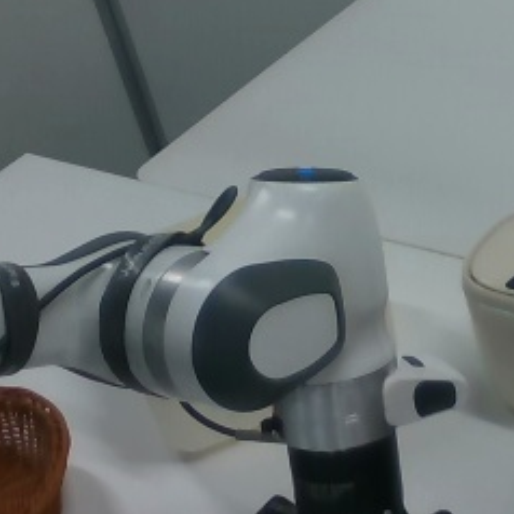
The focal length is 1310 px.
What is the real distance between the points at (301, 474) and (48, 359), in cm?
18.4
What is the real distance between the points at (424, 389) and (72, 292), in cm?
23.6
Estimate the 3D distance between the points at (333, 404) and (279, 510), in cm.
13.1
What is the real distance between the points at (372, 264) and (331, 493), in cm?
15.5
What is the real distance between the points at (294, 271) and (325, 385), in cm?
9.3
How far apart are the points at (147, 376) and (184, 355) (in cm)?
4.8
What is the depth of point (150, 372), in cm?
77.7
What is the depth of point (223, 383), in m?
0.75
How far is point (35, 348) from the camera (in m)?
0.79
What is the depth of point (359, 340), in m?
0.83
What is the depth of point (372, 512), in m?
0.86
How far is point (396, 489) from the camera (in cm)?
87.6
